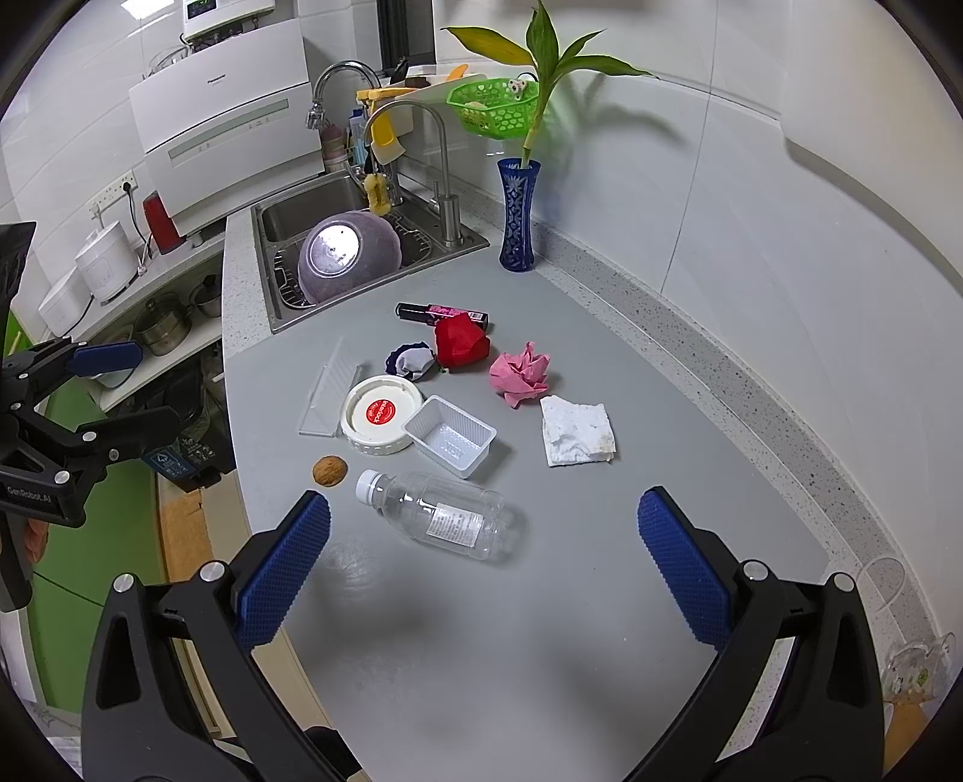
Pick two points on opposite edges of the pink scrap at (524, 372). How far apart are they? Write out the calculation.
Real span ≈ 6.6 cm
Edge pixels: (494, 388), (549, 360)
Span in pixels = √((549 - 494)² + (388 - 360)²) = 62 px
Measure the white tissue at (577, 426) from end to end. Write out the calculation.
Real span ≈ 6.1 cm
Edge pixels: (575, 404), (581, 462)
Span in pixels = √((581 - 575)² + (462 - 404)²) = 58 px
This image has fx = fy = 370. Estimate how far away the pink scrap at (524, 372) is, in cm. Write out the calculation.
Distance from the camera = focal length · real span / span in pixels = 370 · 6.6 / 62 = 39.4 cm
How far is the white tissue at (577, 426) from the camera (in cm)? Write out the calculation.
Distance from the camera = focal length · real span / span in pixels = 370 · 6.1 / 58 = 38.9 cm
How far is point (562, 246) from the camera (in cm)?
53.9
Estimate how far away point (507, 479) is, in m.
0.35
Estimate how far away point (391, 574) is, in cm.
29.5
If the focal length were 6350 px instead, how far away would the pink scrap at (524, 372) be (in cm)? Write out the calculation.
Distance from the camera = focal length · real span / span in pixels = 6350 · 6.6 / 62 = 676.0 cm
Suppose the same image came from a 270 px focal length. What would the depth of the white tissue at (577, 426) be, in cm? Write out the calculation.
Distance from the camera = focal length · real span / span in pixels = 270 · 6.1 / 58 = 28.4 cm
